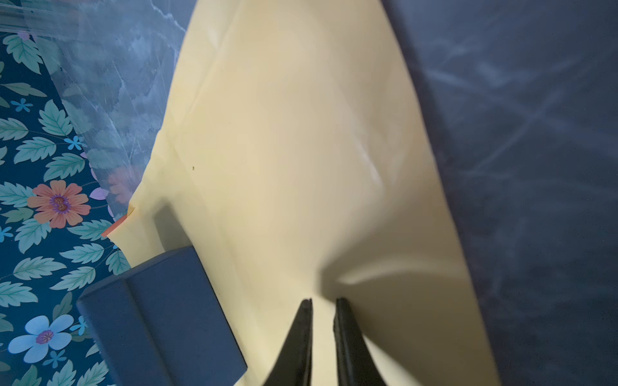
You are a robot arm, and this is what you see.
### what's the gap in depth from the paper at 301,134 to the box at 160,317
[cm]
9

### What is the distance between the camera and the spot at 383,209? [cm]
7

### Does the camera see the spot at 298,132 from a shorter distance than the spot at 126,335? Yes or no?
Yes.

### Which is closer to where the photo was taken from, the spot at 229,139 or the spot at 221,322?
spot at 229,139

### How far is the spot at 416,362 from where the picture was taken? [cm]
8

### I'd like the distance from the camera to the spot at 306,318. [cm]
8

